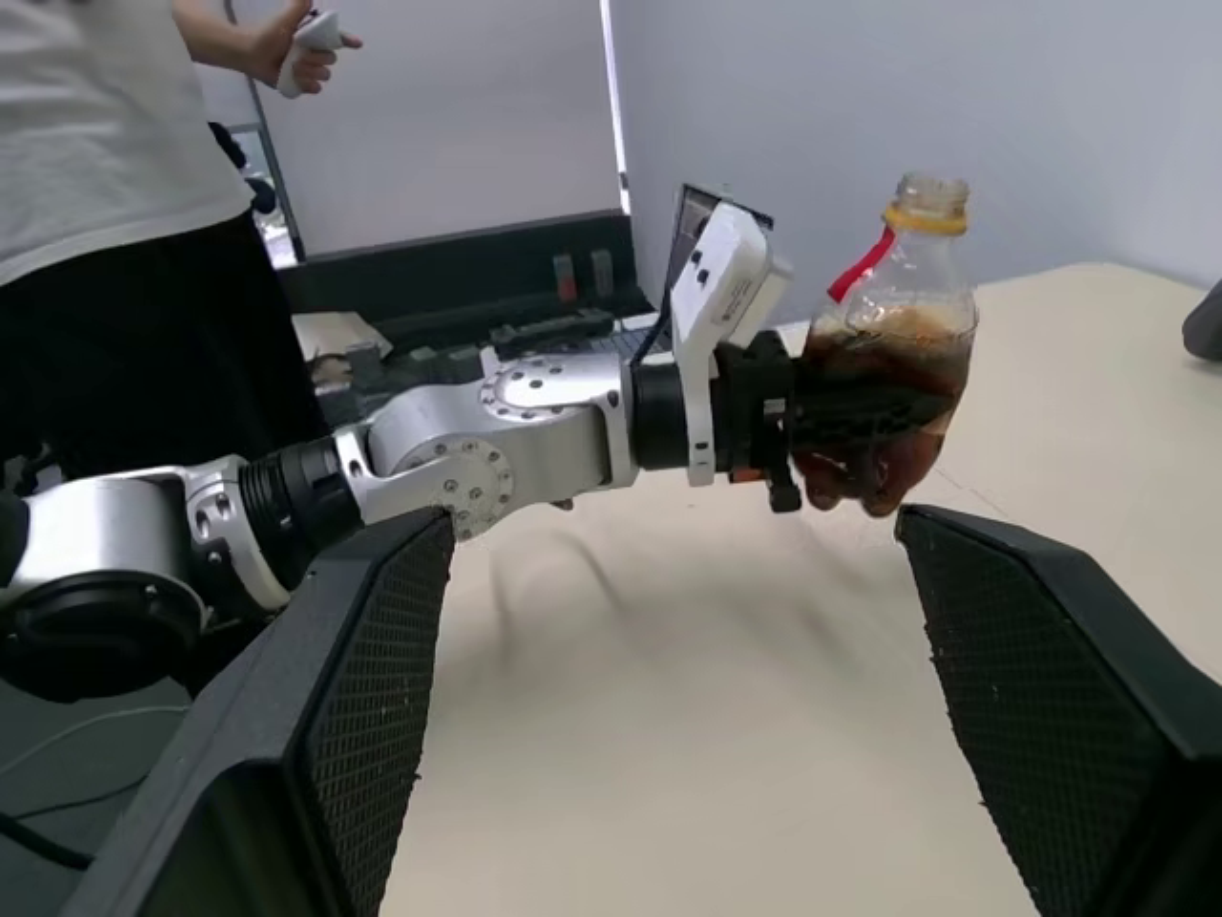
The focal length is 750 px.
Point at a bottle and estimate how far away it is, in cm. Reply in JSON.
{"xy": [898, 325], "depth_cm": 28.6}
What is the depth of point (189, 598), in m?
0.288
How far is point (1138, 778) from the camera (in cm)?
6.0
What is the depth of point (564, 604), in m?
0.408
